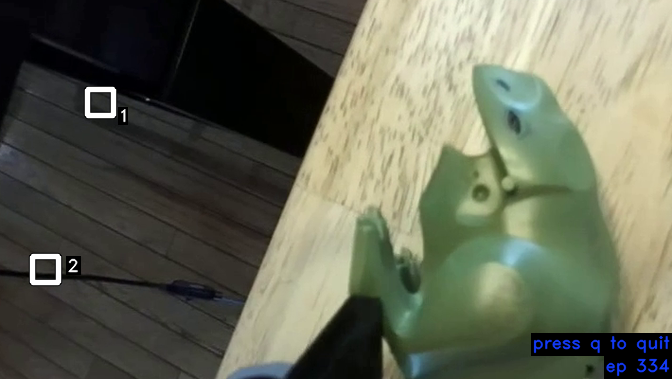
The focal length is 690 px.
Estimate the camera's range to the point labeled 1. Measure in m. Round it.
About 1.3 metres from the camera.
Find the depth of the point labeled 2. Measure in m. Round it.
Its depth is about 1.3 metres.
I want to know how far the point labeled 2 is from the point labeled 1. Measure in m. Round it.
The distance is about 0.3 metres.
